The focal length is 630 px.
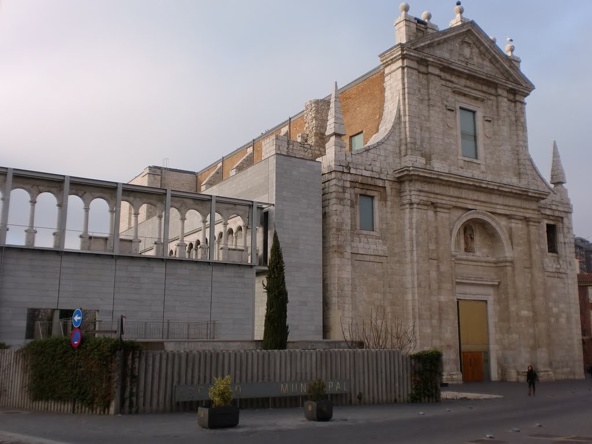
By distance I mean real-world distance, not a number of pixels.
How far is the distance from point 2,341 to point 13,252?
316 centimetres

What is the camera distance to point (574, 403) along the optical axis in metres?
21.9

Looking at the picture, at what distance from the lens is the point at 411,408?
19203 mm

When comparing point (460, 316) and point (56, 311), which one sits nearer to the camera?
point (56, 311)

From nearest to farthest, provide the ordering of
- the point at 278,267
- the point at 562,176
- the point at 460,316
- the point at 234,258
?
the point at 278,267, the point at 234,258, the point at 460,316, the point at 562,176

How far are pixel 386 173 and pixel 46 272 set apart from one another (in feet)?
53.5

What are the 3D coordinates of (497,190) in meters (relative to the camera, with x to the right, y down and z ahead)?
(10.72, -1.68, 33.38)

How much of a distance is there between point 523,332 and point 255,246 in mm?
15377

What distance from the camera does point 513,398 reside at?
78.7 ft

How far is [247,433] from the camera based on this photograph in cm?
1334

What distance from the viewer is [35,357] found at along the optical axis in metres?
17.7

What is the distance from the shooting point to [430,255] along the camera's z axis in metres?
30.3

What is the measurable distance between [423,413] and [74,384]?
961cm

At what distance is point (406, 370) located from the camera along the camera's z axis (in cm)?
2109

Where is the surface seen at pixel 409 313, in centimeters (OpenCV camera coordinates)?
(530, 430, 2941)

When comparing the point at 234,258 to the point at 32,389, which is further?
the point at 234,258

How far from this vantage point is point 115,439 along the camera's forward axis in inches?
478

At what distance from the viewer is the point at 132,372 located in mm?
16250

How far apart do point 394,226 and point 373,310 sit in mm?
4409

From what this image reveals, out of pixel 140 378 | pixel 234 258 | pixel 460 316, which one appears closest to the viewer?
pixel 140 378

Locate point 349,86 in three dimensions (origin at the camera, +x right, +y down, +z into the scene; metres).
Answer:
(3.08, -7.81, 36.16)

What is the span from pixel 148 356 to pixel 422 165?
18.8 meters
